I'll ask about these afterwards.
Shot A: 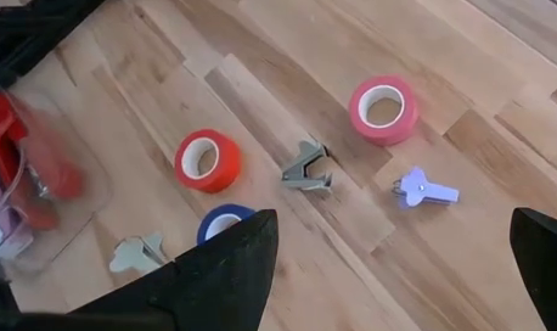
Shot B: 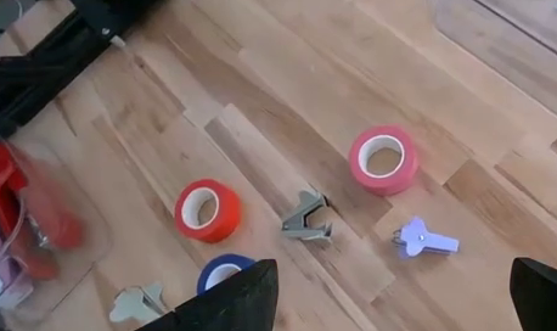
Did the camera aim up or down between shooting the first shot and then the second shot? up
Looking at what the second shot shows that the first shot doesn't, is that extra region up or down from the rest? up
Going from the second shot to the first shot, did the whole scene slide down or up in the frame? up
